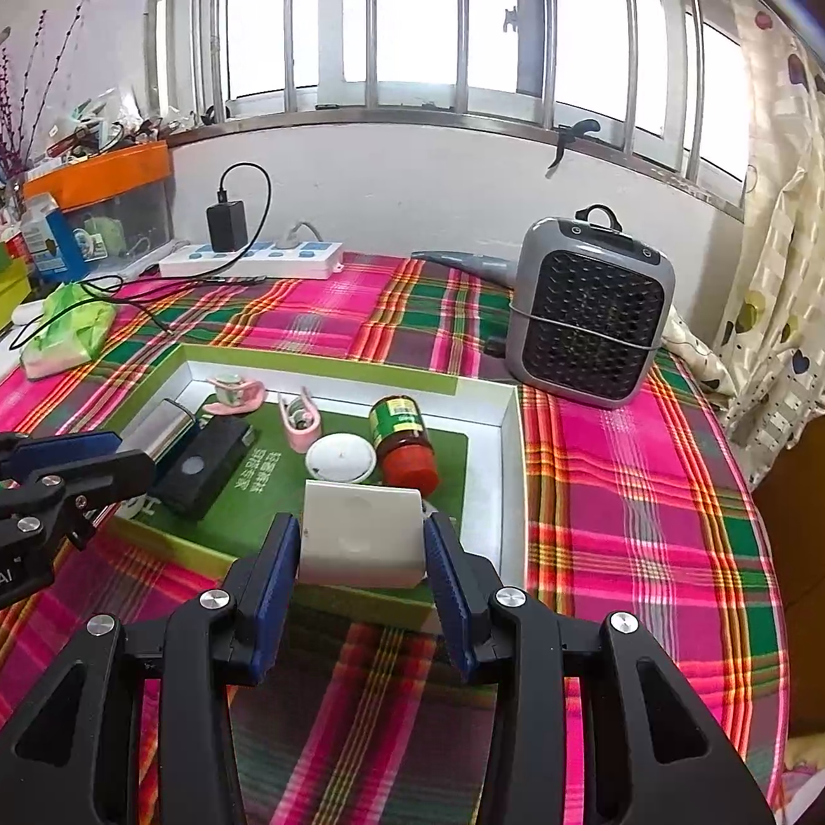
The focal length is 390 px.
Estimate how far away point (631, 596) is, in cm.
15.5
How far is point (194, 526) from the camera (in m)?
0.193
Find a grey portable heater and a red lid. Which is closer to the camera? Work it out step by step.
Grey portable heater: pixel (590, 304), depth ≈ 21.6 cm
Red lid: pixel (410, 465), depth ≈ 18.9 cm
Comparison: 18.9 < 21.6
Closer: red lid
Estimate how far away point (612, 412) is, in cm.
26.4
